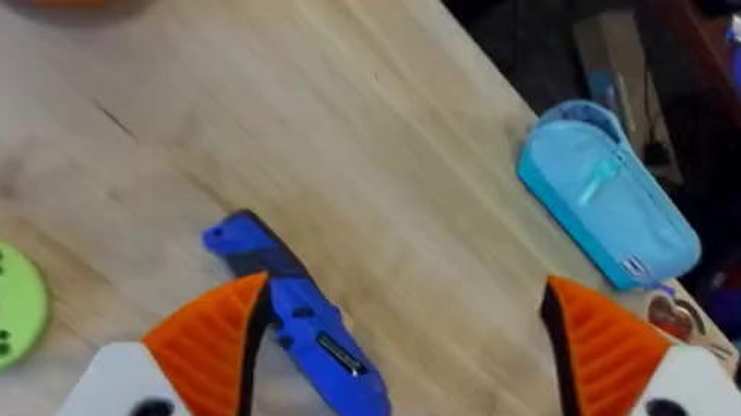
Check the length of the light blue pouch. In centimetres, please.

23.9 cm

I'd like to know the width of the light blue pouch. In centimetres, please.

10.6 cm

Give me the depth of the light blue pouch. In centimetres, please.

57.6 cm

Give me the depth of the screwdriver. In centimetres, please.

41.8 cm

